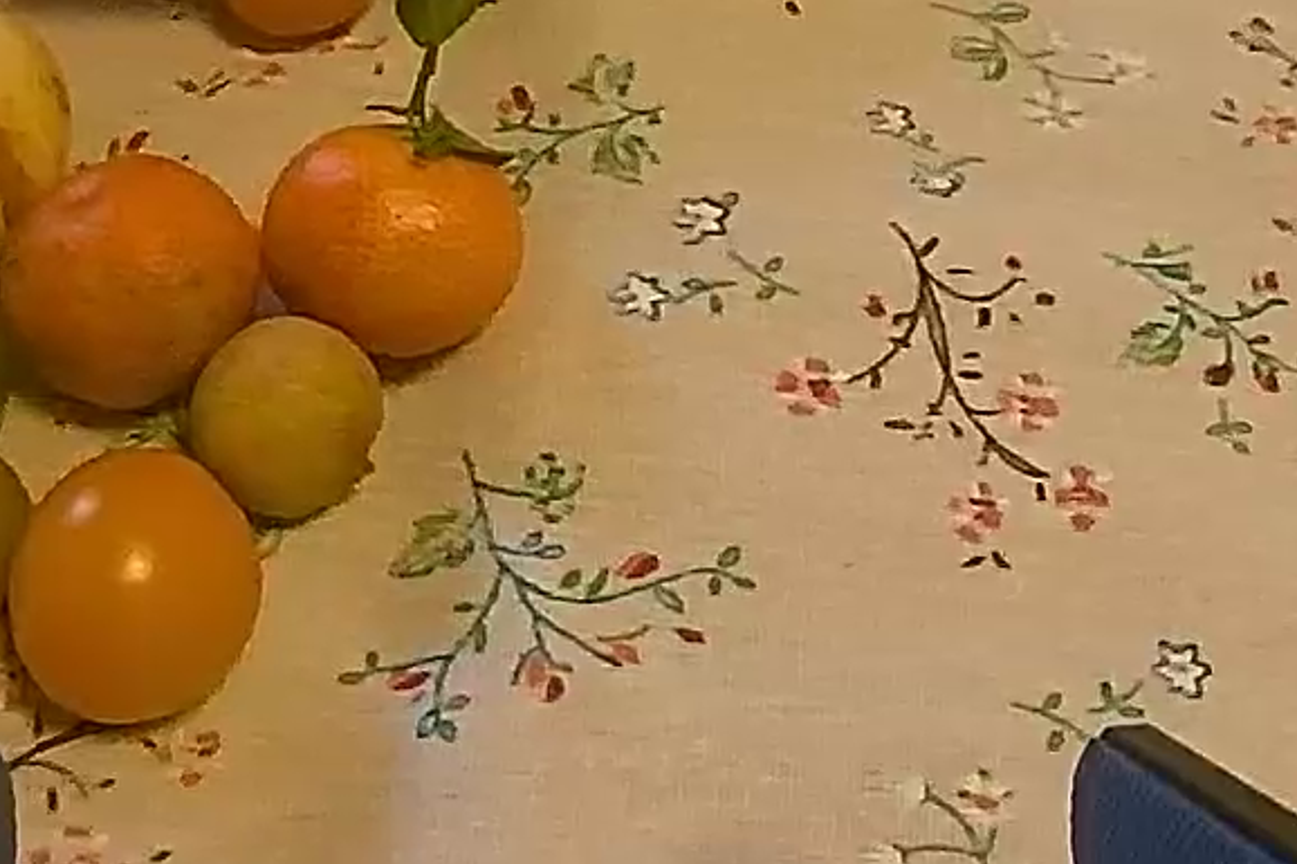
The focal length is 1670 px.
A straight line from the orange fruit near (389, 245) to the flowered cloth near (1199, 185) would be 6 inches long.
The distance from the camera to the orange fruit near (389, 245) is 9 inches.
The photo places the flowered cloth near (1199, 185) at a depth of 11 inches.
